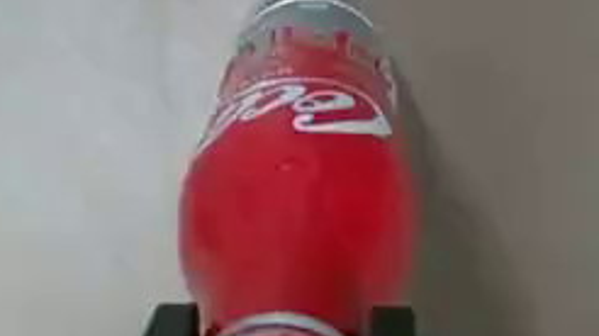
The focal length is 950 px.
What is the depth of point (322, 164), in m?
0.17
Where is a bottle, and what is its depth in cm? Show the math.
Pixel: (298, 193)
Edges: (186, 272), (407, 272)
Apparent span = 407 - 186 = 221 px
Actual span: about 4.0 cm
Distance from the camera = focal length * actual span / apparent span = 950 * 4.0 / 221 = 17.2 cm
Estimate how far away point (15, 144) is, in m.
0.32
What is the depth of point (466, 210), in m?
0.32
